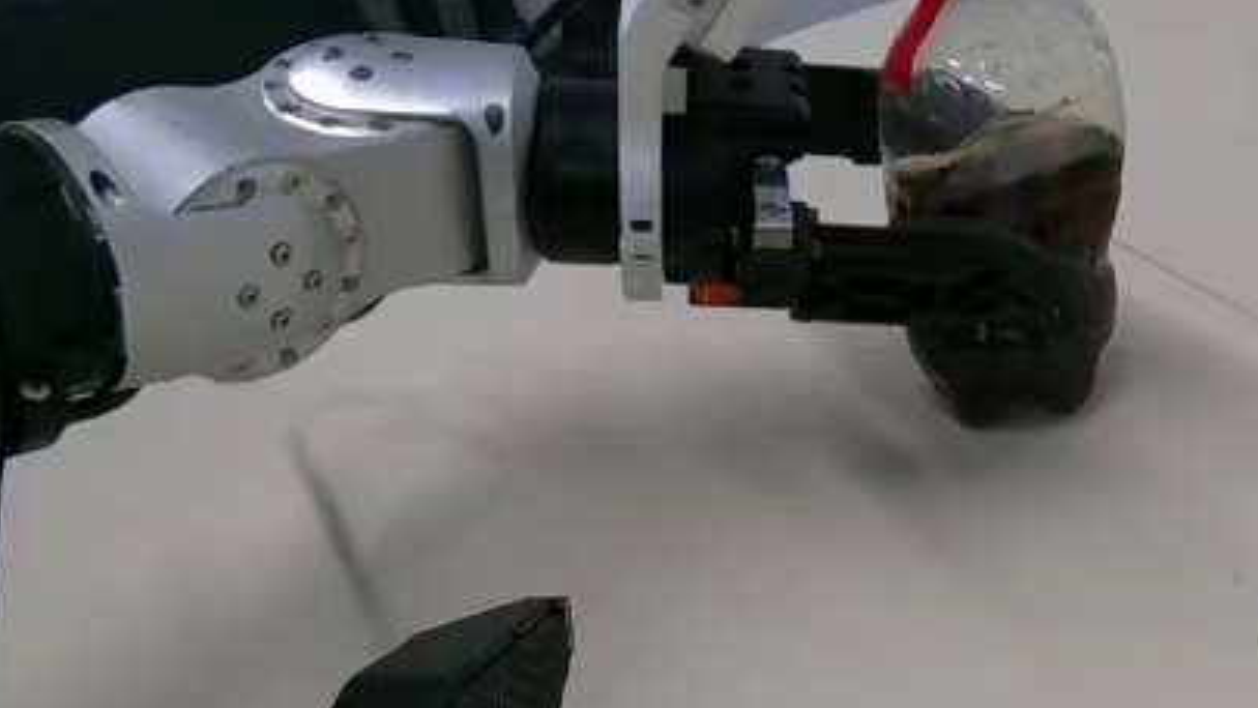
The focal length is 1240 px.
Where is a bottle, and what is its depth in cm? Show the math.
Location: (1001, 85)
Opposite edges: (885, 147), (1122, 118)
Size in the image = √((1122 − 885)² + (147 − 118)²) = 239 px
Actual size ≈ 6.3 cm
Distance = focal length × actual size / size in the image = 1240 × 6.3 / 239 = 32.7 cm
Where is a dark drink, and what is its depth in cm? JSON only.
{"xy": [1042, 178], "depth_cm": 31.9}
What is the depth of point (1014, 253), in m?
0.33
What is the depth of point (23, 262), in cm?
25.9
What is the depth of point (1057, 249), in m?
0.33
